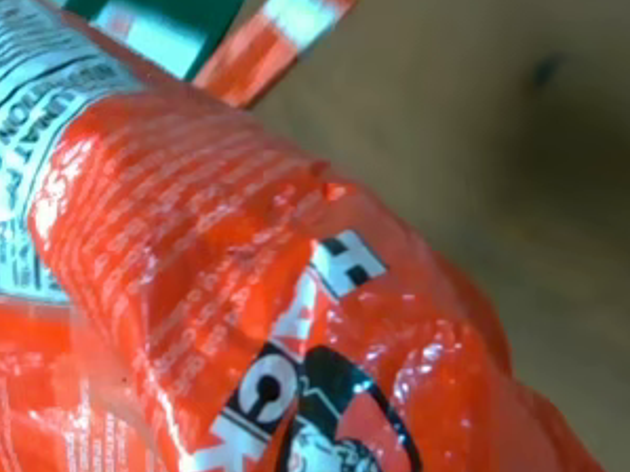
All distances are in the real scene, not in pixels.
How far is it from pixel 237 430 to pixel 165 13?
1.069 feet

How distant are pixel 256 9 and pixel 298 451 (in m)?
0.32

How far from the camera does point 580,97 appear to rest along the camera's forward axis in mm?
313

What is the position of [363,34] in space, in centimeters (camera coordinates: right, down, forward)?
(2.3, -9.8, 33.9)

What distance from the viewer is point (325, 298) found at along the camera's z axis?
74 mm

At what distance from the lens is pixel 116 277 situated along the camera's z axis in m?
0.08

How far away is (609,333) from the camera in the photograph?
0.29 m

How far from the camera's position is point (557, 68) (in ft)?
1.04

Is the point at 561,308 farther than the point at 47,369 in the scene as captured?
Yes

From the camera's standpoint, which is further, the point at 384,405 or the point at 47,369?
the point at 47,369

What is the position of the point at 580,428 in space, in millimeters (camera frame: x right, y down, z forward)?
(106, 78, 281)

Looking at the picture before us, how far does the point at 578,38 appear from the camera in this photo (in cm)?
31.9

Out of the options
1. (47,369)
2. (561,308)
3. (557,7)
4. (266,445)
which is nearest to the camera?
(266,445)

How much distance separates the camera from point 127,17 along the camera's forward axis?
1.169 feet

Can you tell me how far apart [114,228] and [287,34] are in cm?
27.9

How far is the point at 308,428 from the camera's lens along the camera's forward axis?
0.218 ft

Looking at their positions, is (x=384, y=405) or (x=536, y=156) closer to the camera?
(x=384, y=405)

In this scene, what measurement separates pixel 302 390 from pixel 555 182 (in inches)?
10.33

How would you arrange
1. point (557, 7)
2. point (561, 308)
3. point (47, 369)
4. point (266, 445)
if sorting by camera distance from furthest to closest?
point (557, 7), point (561, 308), point (47, 369), point (266, 445)

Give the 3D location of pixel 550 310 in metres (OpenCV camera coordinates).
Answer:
(0.098, 0.031, 0.294)

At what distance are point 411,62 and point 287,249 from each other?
0.888ft

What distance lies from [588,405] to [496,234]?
7.9 centimetres

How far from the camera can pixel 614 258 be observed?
0.29 metres
